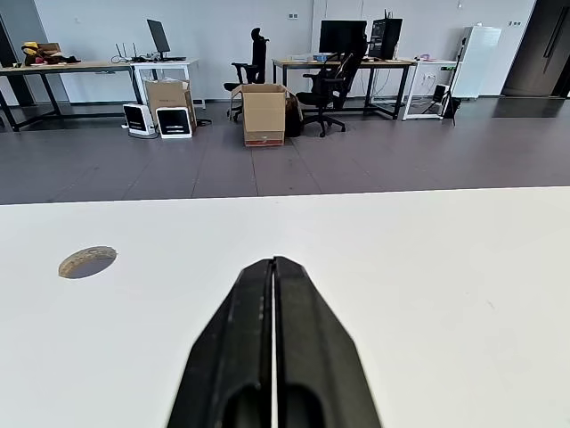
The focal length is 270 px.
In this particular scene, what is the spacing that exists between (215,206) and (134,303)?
0.191m

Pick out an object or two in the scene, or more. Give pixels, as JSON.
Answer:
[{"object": "cardboard box", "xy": [265, 114]}]

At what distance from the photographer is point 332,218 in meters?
0.399

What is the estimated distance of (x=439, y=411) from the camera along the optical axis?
0.648ft

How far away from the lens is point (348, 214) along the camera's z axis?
0.409 meters

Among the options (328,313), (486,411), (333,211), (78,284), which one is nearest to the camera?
(328,313)

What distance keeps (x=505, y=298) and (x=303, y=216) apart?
10.01 inches

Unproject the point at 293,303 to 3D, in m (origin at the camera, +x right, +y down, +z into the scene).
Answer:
(0.003, 0.018, 0.069)

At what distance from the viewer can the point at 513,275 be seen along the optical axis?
0.312 m

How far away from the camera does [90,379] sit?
21.5cm

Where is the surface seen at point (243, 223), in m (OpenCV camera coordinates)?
(-0.057, -0.013, 0.387)

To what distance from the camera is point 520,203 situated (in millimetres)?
442

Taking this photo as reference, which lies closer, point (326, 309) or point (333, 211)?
point (326, 309)

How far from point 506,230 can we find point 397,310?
0.246 metres

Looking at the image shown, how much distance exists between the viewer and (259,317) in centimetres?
6.7

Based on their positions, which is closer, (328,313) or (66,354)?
(328,313)

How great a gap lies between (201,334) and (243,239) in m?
0.297

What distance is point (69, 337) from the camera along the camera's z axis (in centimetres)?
24.5
